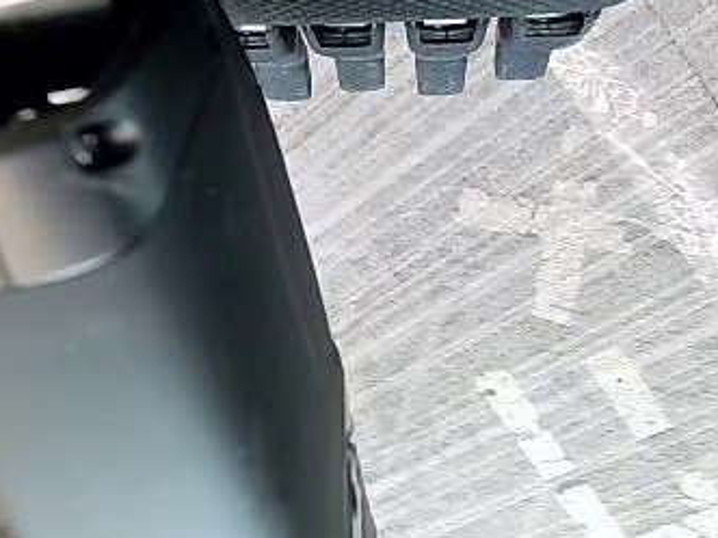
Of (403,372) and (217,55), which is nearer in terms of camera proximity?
(217,55)

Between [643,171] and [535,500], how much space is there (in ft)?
1.338

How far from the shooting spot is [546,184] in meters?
0.607

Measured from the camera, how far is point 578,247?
2.052 ft

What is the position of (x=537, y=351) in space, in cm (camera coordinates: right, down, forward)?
(18.8, 8.5, 68.8)

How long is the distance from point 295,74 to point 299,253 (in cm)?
7.0

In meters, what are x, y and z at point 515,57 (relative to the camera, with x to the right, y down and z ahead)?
(0.033, -0.045, 0.132)

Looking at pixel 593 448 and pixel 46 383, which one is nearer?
pixel 46 383

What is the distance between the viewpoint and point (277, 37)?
0.381 feet

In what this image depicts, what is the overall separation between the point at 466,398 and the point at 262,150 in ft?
2.298

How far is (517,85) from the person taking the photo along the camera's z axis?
0.575 metres

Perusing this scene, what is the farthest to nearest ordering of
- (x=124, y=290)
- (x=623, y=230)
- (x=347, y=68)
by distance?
(x=623, y=230) → (x=347, y=68) → (x=124, y=290)

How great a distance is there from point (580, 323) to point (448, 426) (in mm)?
202

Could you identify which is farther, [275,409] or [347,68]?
[347,68]

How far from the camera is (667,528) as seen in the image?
28.95 inches

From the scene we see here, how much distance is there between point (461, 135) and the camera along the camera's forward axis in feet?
1.998

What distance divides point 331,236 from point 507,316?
8.00 inches

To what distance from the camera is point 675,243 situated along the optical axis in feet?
1.959

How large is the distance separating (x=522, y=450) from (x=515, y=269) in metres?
0.226

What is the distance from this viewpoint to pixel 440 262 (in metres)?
0.674

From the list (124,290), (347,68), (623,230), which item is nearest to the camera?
(124,290)

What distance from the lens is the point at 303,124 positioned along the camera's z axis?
2.129 ft

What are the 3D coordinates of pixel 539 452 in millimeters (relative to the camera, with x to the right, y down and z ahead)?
(203, 204, 742)
